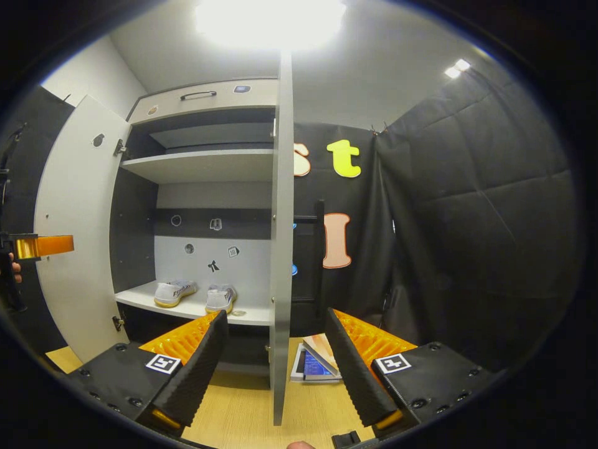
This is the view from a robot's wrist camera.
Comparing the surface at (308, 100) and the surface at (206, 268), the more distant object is the surface at (308, 100).
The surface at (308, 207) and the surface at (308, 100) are 33 inches apart.
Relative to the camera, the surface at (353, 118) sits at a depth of 43 inches.
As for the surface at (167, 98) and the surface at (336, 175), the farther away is the surface at (336, 175).
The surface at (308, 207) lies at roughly 38 inches from the camera.
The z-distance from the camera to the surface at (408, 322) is 30 inches.
